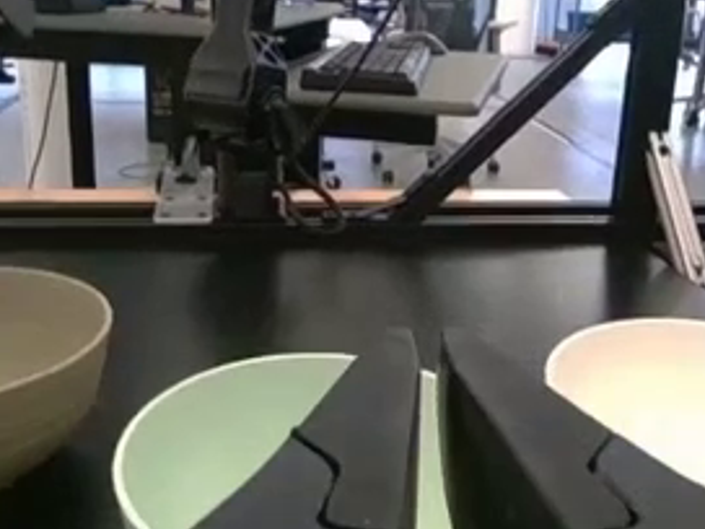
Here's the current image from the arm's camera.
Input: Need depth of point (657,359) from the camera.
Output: About 42.5 centimeters.
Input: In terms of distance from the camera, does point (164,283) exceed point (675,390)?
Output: Yep.
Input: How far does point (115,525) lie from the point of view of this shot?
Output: About 38.9 centimeters.
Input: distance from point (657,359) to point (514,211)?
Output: About 41.3 centimeters.
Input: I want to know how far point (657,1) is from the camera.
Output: About 73.7 centimeters.
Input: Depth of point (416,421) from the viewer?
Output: About 8.1 centimeters.
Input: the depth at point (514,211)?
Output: About 82.5 centimeters.
